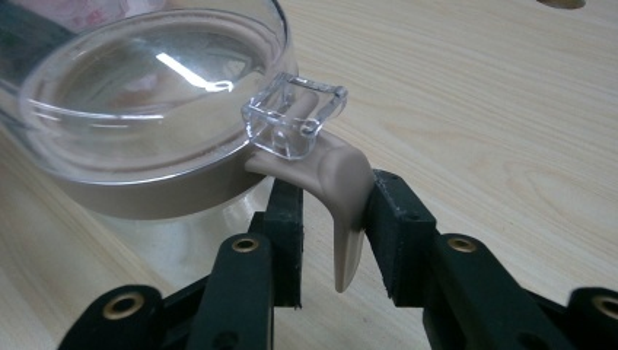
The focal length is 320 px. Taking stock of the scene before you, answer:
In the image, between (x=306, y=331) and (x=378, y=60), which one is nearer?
(x=306, y=331)

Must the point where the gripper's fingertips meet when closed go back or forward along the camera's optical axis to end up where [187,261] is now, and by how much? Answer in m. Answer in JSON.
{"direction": "forward", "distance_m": 0.041}

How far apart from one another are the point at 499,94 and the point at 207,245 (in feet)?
0.737

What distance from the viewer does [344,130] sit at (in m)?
0.207

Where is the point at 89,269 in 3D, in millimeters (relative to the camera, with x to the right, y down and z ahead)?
(-106, 45, 152)

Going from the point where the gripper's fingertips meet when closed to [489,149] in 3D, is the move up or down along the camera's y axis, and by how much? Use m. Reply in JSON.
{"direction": "up", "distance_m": 0.025}

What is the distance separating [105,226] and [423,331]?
0.165 meters

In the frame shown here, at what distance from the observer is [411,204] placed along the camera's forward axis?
0.263 feet

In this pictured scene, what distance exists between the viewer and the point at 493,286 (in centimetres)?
5.7

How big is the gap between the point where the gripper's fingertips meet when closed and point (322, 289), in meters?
0.056

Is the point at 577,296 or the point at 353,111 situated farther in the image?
the point at 353,111

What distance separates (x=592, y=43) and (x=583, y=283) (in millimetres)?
236

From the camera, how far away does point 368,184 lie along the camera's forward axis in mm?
92

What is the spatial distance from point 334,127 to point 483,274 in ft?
0.515

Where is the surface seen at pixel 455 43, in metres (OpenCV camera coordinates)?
(0.127, -0.114, 0.270)

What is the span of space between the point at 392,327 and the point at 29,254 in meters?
0.179

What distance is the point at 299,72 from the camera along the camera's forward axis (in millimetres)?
244

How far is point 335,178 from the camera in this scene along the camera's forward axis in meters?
0.084

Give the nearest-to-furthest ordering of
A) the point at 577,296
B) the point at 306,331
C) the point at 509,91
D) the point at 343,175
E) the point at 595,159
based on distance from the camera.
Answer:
the point at 577,296 < the point at 343,175 < the point at 306,331 < the point at 595,159 < the point at 509,91

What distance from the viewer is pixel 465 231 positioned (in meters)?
0.164

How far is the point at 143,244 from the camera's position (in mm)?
159

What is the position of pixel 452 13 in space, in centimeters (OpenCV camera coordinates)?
(13.9, -15.5, 30.0)

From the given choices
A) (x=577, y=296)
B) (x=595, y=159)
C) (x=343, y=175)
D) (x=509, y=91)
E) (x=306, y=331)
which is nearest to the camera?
(x=577, y=296)

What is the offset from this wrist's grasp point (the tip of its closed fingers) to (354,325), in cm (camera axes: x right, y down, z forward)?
(1.1, 5.7, 2.4)

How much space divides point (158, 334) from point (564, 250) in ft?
0.611

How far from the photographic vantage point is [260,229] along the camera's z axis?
8.0 centimetres
